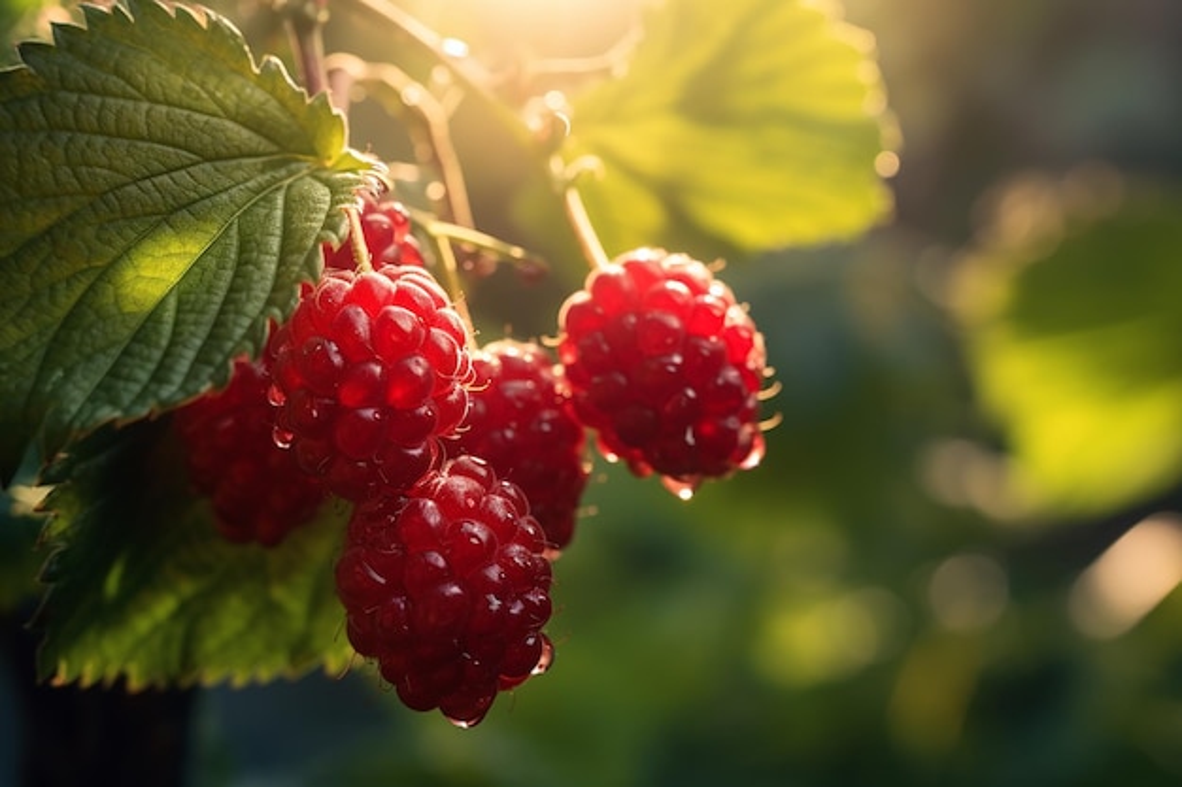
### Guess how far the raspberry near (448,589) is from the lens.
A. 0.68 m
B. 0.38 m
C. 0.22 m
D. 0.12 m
C.

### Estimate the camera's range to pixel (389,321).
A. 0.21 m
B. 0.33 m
A.

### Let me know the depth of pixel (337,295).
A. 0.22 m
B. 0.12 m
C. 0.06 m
A.

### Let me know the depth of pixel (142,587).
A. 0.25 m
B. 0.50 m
A.

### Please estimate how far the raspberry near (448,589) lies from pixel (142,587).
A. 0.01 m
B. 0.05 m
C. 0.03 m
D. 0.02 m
B.

